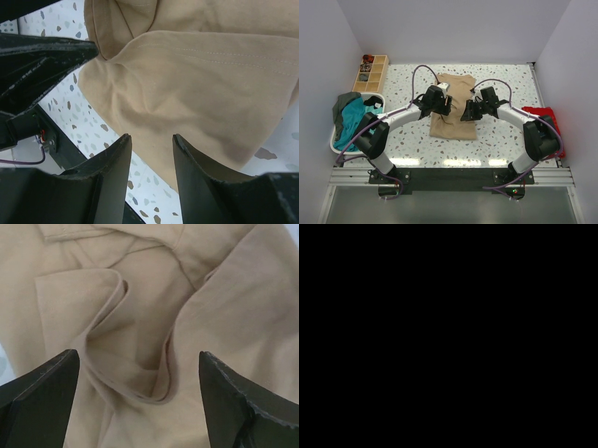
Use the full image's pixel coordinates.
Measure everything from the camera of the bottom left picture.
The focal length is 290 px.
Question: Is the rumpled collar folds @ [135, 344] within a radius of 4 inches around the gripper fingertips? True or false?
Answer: True.

